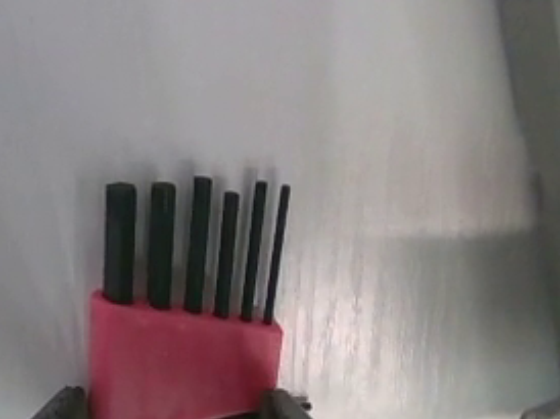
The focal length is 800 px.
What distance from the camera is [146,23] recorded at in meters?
0.129

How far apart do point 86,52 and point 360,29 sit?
0.045 meters

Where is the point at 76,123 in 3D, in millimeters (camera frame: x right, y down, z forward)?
(-33, -14, 130)

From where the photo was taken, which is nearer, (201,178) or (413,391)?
(201,178)

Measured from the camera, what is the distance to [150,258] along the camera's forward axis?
136mm

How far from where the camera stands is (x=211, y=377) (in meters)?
0.140

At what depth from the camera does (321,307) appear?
150 millimetres

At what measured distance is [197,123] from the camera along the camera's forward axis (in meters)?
0.135

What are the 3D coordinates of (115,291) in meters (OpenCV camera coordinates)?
(-0.028, 0.014, 0.135)

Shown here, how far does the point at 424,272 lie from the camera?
153mm

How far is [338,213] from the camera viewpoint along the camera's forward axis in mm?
145

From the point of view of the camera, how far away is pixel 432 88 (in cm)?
14.3

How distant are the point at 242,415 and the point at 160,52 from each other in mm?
66

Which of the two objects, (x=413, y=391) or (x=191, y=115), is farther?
(x=413, y=391)

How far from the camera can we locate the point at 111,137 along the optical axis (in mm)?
132

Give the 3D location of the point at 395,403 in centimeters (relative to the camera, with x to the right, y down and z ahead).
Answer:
(2.3, 3.9, 15.9)

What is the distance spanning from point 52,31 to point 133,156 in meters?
0.024

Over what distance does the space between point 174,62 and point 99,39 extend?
0.041 ft

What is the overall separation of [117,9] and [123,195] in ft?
0.096

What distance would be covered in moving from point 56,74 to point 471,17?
0.227 feet
